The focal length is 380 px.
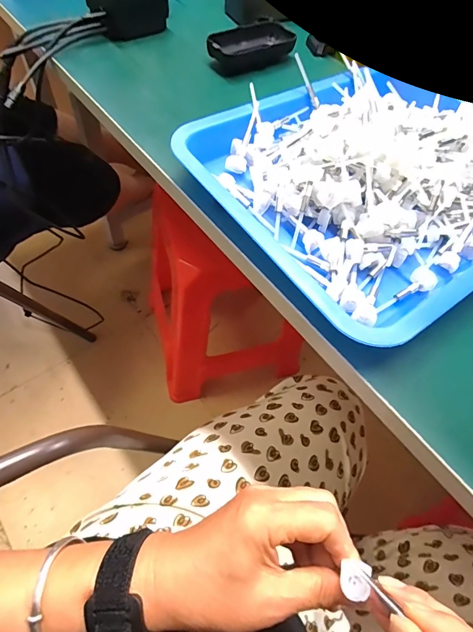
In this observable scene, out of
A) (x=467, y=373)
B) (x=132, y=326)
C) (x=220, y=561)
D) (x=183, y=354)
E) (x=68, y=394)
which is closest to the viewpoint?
(x=220, y=561)

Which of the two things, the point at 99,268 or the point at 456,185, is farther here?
the point at 99,268

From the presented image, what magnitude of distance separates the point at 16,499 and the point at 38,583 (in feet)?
2.537

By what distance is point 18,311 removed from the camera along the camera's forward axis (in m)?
1.061

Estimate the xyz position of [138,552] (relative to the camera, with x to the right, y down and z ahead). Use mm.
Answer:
(-60, 145, 236)

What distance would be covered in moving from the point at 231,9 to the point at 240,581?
0.647 metres

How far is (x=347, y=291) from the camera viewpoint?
288 millimetres

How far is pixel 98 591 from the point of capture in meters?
0.219

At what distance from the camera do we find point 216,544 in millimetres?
220

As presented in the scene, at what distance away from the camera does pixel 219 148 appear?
0.354 meters

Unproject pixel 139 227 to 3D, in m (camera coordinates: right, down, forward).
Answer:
(-0.319, -0.291, 1.263)

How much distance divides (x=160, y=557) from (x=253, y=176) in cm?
29.6

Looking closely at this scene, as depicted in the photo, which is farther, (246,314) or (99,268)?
(99,268)

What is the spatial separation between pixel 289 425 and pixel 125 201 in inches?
36.93

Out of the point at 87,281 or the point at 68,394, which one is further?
the point at 87,281

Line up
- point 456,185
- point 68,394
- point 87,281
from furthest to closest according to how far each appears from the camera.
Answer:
point 87,281, point 68,394, point 456,185

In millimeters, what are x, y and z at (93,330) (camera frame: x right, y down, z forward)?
(-404, 40, 1085)

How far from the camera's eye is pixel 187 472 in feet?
1.411

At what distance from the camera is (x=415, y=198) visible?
0.318 m

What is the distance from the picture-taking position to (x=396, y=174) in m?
0.312

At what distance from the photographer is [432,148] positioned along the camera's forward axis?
13.15 inches

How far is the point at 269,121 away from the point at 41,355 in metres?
0.924

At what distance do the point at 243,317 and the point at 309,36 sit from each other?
73.1cm
